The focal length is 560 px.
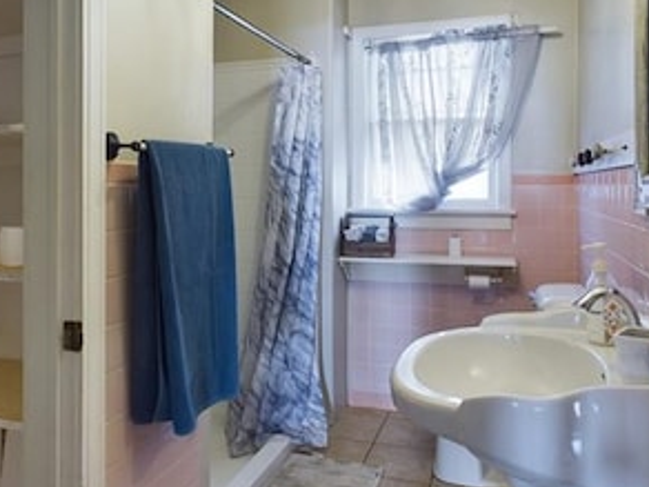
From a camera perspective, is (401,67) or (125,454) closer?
(125,454)

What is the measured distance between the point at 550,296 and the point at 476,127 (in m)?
0.97

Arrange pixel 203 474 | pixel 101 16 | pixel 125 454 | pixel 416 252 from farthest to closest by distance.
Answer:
pixel 416 252, pixel 203 474, pixel 125 454, pixel 101 16

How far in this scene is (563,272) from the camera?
284cm

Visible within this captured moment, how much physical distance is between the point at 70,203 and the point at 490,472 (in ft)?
6.42

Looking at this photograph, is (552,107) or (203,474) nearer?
(203,474)

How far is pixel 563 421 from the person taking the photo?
936 mm

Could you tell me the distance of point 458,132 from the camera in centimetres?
286

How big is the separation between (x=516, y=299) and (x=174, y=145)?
210 centimetres

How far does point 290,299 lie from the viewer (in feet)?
8.46

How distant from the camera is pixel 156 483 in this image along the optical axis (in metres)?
1.53

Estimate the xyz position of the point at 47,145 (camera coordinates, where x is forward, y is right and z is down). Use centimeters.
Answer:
(118, -59, -22)

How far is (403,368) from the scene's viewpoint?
1212 mm

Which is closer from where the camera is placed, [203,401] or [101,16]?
[101,16]

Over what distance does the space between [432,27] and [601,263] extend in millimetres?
1761

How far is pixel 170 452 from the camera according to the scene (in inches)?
62.8

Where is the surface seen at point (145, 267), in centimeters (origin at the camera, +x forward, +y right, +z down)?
(138, -44, 5)

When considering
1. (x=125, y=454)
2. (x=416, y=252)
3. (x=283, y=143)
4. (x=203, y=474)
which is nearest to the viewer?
(x=125, y=454)

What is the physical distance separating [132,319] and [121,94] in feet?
1.79

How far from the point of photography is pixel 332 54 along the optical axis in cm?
277

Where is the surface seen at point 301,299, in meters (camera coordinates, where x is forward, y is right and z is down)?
(2.58, -0.11, 0.23)

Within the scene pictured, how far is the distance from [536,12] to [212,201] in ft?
6.87

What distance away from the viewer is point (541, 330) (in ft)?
4.86
